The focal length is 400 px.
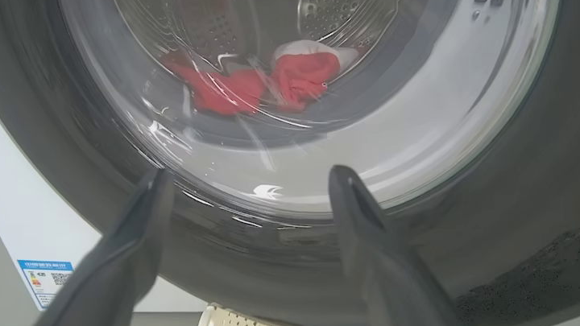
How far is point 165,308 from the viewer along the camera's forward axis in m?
0.564

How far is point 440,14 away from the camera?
0.355 m

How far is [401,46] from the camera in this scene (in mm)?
380

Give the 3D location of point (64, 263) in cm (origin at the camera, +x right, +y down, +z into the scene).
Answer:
(-29.1, 13.2, 48.4)

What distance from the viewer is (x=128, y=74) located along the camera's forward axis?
1.162ft

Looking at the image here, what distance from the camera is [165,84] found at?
0.388m

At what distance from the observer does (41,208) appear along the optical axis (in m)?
0.421

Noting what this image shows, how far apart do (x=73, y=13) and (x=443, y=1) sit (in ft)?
1.048

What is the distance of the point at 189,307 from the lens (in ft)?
1.848

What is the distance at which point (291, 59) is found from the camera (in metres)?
0.428

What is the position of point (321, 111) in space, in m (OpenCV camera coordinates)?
(0.034, -0.054, 0.423)

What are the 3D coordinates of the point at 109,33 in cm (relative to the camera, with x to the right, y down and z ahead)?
(-16.2, -11.6, 33.3)

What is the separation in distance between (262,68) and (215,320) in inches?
11.63

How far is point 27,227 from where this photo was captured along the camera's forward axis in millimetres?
440
